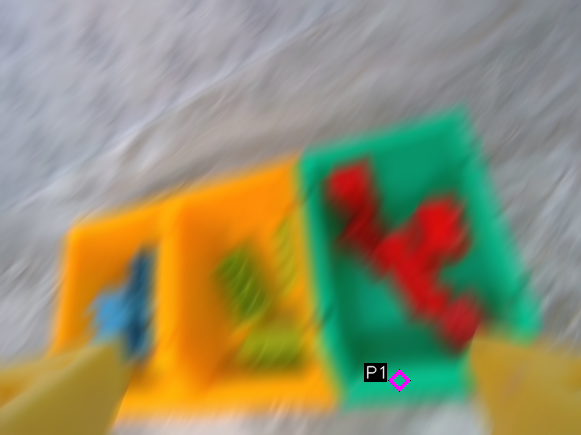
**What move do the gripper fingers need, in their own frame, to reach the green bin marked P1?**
0.070 metres to the right, then 0.124 metres down, then 0.095 metres forward.

